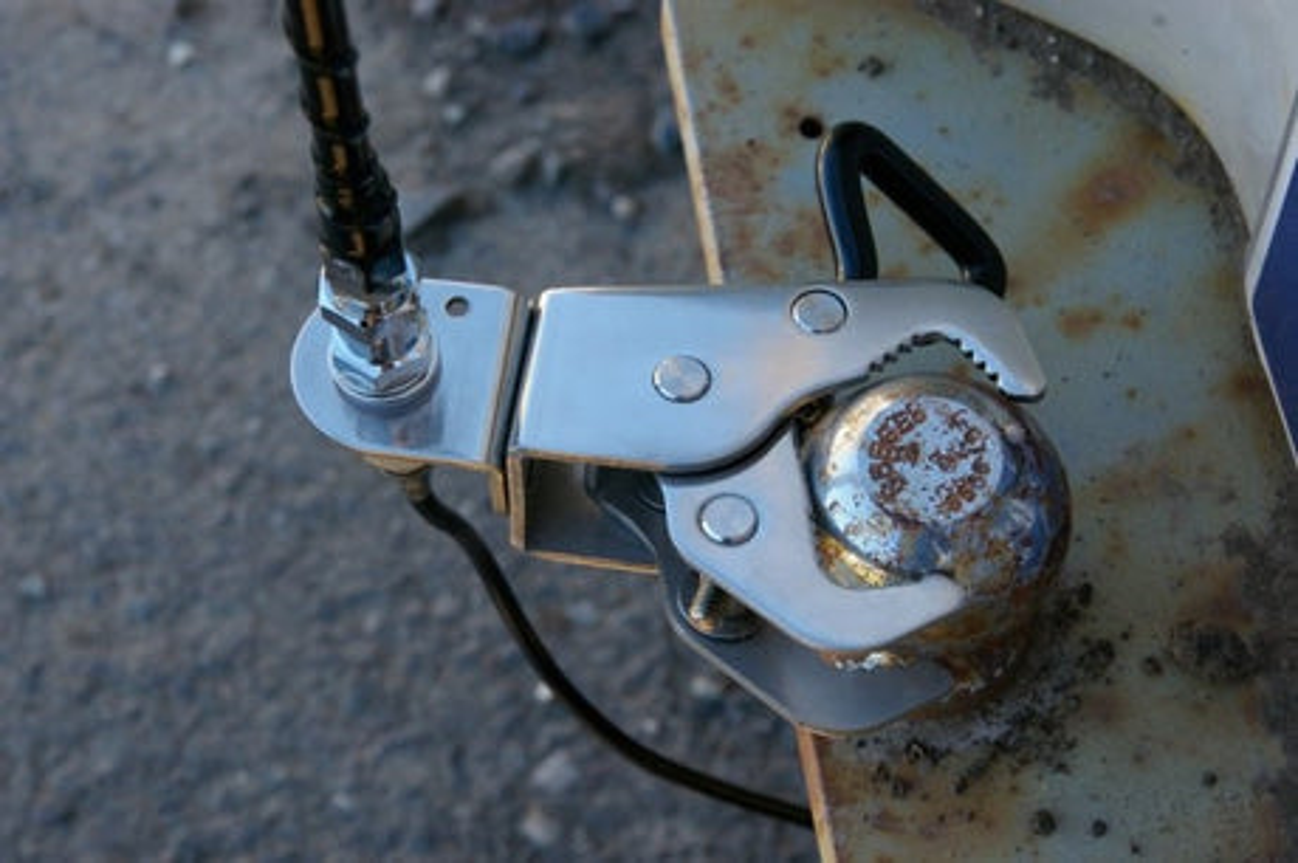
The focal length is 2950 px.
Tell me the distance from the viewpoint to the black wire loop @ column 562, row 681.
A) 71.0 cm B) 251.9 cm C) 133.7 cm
A
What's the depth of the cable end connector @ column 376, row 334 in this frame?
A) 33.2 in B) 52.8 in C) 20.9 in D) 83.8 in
C
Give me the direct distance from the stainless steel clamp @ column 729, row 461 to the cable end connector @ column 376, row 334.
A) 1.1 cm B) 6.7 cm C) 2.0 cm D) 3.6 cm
B
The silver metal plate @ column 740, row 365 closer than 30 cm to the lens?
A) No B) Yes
A
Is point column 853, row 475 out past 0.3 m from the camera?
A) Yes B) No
A
